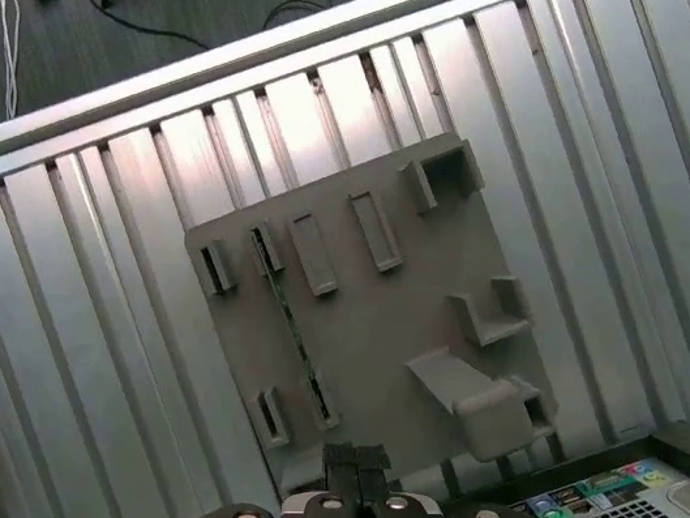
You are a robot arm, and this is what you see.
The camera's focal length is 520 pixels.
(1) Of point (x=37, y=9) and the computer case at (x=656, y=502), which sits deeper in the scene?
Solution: Point (x=37, y=9)
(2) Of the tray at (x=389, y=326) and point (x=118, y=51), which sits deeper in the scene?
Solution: Point (x=118, y=51)
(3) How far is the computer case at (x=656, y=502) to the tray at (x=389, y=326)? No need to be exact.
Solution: 192 millimeters
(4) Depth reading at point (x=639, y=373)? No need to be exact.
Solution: 381 millimeters
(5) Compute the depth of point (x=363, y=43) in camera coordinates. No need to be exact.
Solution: 373 millimeters
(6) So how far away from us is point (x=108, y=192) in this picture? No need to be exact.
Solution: 365 millimeters
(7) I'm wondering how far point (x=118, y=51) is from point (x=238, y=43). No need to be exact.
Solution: 1009 millimeters
